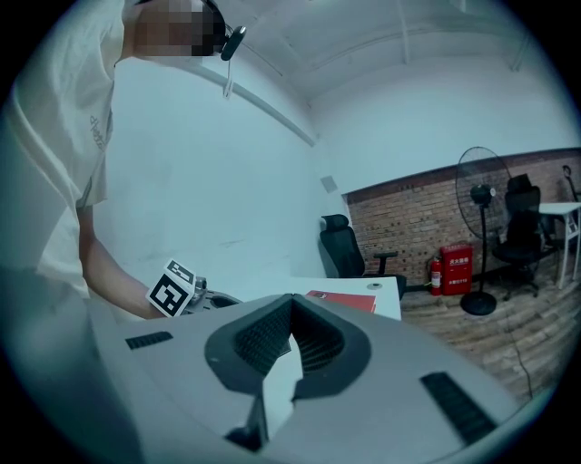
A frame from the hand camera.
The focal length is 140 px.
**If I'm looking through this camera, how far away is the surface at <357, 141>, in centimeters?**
About 148.6 centimeters.

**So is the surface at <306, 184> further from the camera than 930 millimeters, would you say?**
yes

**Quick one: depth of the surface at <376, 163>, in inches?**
Estimated at 55.1 inches.

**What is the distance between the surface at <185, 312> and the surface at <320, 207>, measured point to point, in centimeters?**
Roughly 143.1 centimeters.

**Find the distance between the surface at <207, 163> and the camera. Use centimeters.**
I'd say 55.0 centimeters.

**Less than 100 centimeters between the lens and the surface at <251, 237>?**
yes

